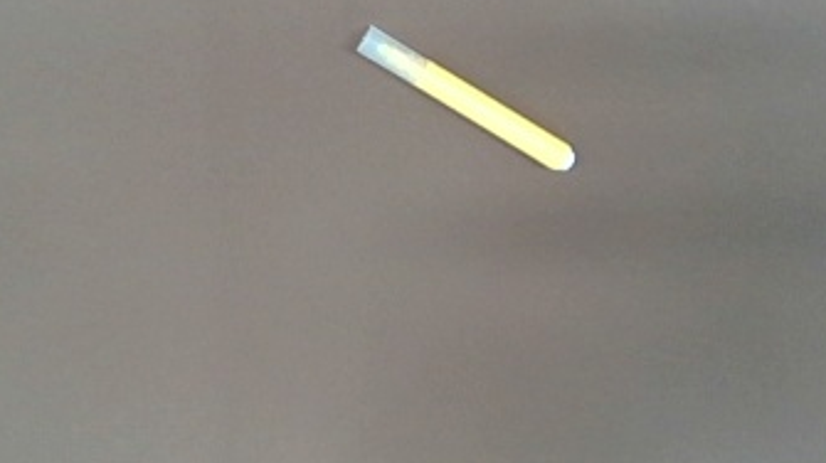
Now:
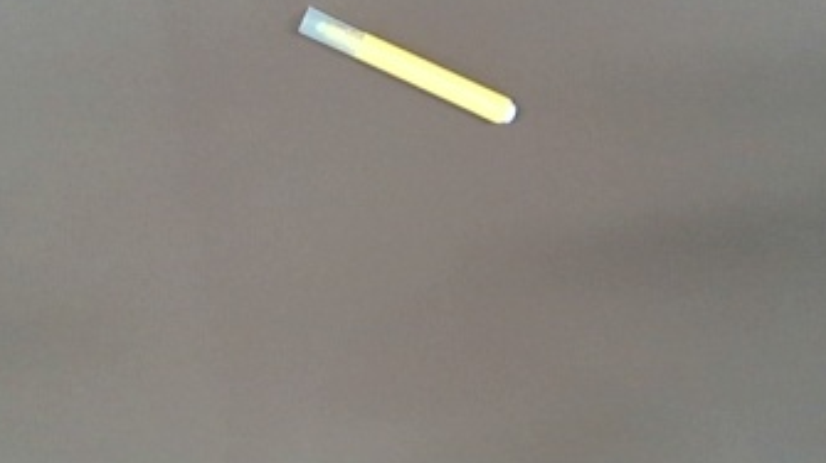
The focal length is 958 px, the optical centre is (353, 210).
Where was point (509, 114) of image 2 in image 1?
[567, 162]
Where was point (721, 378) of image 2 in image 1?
[733, 441]
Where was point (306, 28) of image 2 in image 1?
[366, 48]
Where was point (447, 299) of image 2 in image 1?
[471, 341]
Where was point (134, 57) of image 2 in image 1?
[172, 57]
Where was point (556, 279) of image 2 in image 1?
[585, 331]
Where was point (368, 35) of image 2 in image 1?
[432, 64]
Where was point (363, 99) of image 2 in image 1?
[415, 129]
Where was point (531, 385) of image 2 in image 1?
[543, 433]
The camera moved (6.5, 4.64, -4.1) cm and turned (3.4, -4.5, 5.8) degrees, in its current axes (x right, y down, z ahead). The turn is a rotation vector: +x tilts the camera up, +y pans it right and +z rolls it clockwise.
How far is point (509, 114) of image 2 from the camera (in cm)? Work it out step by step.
Match in image 1: (567, 162)
Lens distortion: small
Without the rotation = (567, 162) rotated by (-3.4, 4.5, -5.8) degrees = (644, 193)
Parallax in x = 644 - 509 = 135 px
Pixels from centre = 644 - 353 = 291 px
Depth = (focal length * move right - pixels from centre * move ahead) / parallax = (958 * 6.5 - 291 * (-4.1)) / 135 = (6227 - (-1193.1)) / 135 = 7420.1 / 135 = 55.0 cm
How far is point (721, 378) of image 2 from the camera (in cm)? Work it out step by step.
Match in image 1: (733, 441)
Lens distortion: small
Without the rotation = (733, 441) rotated by (-3.4, 4.5, -5.8) degrees = (856, 466)
Parallax in x = 856 - 721 = 135 px
Pixels from centre = 856 - 353 = 503 px
Depth = (focal length * move right - pixels from centre * move ahead) / parallax = (958 * 6.5 - 503 * (-4.1)) / 135 = (6227 - (-2062.3)) / 135 = 8289.3 / 135 = 61.4 cm
